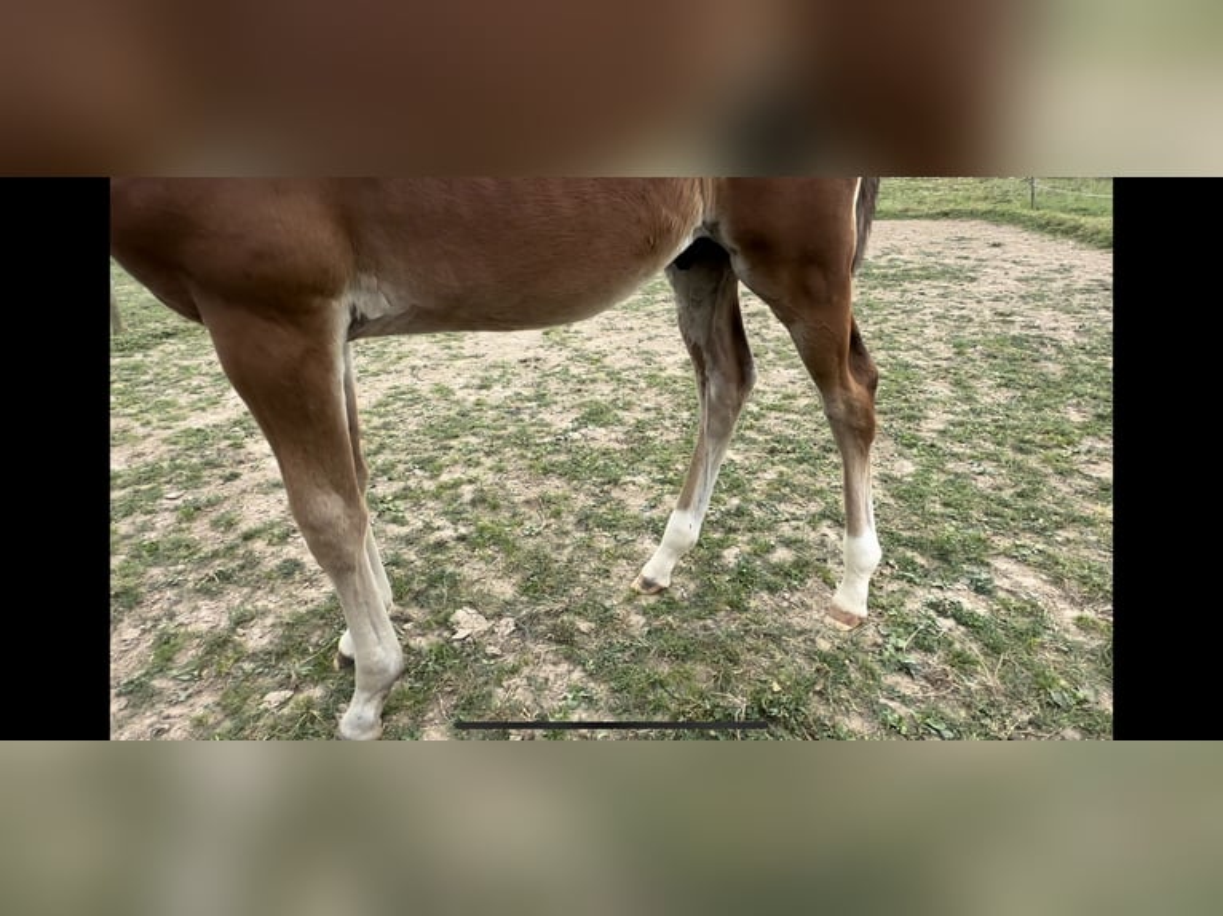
Prompt: How far away from the viewer does the horse located at column 500, row 281 sit? Give it in meters. Number only.
Response: 1.09

